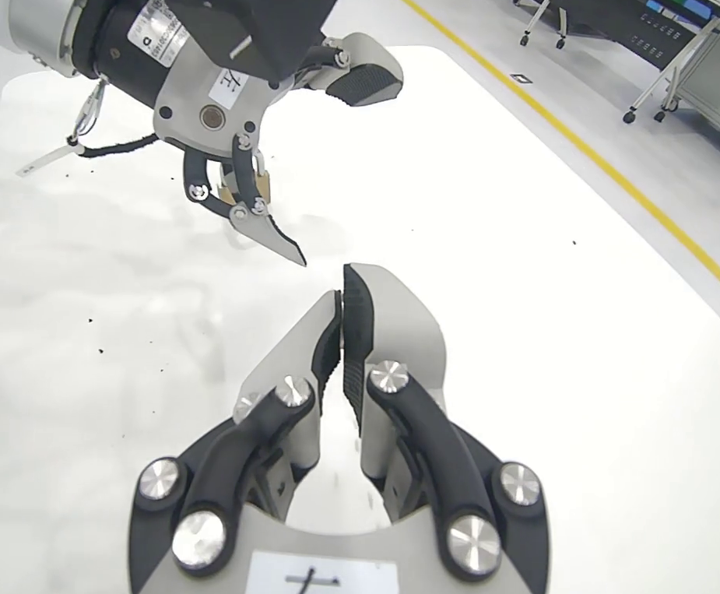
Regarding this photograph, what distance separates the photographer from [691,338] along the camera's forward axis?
1.089 feet

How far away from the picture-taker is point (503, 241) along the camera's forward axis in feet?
1.17

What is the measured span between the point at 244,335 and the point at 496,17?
405.0cm

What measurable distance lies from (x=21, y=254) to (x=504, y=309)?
391mm

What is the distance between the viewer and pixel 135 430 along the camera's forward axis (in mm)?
208

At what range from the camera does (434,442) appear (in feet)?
0.25

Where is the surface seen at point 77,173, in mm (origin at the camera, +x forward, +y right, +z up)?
(310, -263, 116)

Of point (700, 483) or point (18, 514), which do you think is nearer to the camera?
point (18, 514)

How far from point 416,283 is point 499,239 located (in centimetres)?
10.7

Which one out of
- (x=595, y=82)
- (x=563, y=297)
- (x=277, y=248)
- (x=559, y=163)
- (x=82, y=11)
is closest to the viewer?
(x=82, y=11)

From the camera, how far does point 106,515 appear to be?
0.18m

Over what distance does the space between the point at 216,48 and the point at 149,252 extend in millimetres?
204

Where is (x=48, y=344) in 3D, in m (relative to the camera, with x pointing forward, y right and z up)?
(0.224, -0.209, -0.032)

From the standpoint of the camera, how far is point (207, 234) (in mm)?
298

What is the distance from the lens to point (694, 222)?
1.88 meters

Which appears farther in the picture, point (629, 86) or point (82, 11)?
point (629, 86)

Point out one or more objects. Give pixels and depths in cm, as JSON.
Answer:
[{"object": "sticker", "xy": [154, 25], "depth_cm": 15.0}]

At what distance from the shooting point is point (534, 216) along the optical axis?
0.39 m
